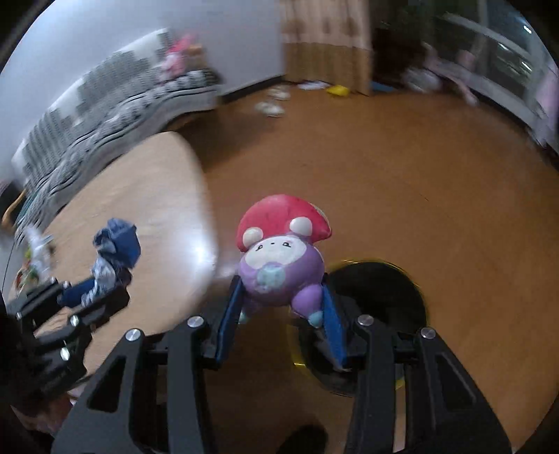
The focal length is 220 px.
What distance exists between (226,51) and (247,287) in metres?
2.05

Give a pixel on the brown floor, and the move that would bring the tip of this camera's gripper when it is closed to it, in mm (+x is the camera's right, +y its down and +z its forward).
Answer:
[419,174], offset (621, -283, 663)

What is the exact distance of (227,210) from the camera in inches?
33.59

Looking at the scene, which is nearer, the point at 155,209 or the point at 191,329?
the point at 191,329

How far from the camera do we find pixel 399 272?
1.089 feet

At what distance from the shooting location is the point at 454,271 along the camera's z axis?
1.731ft

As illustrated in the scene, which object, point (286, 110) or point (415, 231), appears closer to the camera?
point (415, 231)

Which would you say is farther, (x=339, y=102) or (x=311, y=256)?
(x=339, y=102)

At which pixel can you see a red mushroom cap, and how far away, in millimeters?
(277, 215), 117 millimeters

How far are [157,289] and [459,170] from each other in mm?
1243

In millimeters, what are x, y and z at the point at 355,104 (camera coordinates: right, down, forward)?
(540, -889, 1271)

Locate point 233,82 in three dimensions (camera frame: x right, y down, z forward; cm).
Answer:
(-41.8, -134.4, 159.6)

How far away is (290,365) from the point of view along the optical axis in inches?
19.11

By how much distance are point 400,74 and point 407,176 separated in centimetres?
147.0

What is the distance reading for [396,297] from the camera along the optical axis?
1.239ft

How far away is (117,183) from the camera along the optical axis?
14.04 inches

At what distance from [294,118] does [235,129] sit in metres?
0.39

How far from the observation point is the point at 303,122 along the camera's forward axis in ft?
3.89

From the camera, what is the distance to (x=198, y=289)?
18.5 centimetres

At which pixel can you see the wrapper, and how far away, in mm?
[113,258], 114 mm
